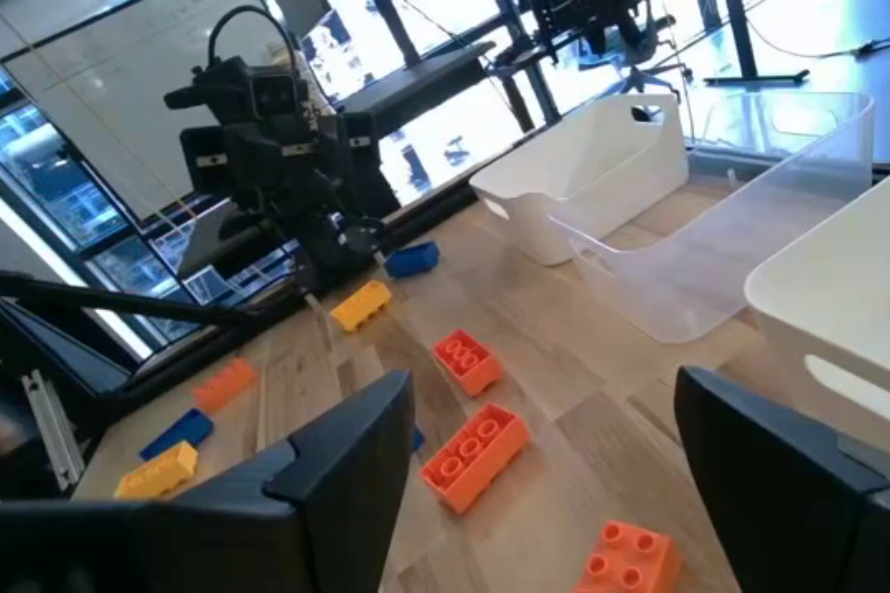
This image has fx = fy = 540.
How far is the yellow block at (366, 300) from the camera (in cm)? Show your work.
Physical size ≈ 6.4 cm
Opposite edges: (339, 322), (384, 286)
Apparent size = √((384 - 339)² + (322 - 286)²) = 58 px
Distance from the camera = focal length × physical size / apparent size = 540 × 6.4 / 58 = 59.6 cm
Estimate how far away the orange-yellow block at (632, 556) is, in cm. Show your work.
Physical size ≈ 3.9 cm
Opposite edges: (589, 556), (679, 556)
Apparent size = 679 - 589 = 90 px
Distance from the camera = focal length × physical size / apparent size = 540 × 3.9 / 90 = 23.4 cm
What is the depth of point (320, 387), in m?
0.523
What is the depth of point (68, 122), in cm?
247.4
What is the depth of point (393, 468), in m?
0.091
